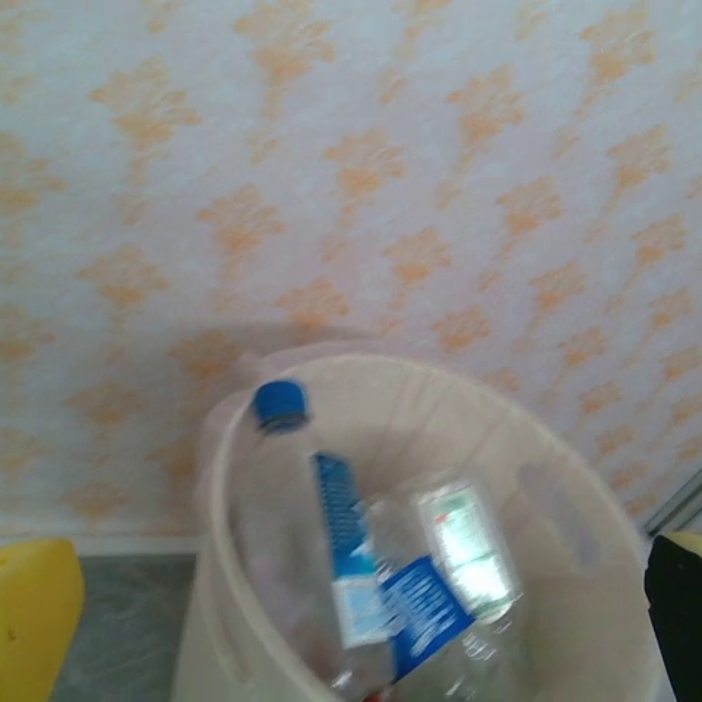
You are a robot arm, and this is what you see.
Prompt: hmm, the blue cap... left of my hand or right?
Response: left

Prompt: Does the blue label located at <429, 613> appear on the right-hand side relative to the gripper? Reply YES or NO.
Response: YES

Prompt: In the image seen by the wrist camera, must the arm shift upward or downward to aim at the blue label located at <429, 613>?
Response: down

Prompt: Ignoring left-right and up-down, how far ahead of the fingers along the gripper's axis is the blue label located at <429, 613>?
Response: 0.138 metres

Prompt: How far must the end effector move forward until its tips are level with the blue cap?
Response: 0.208 metres

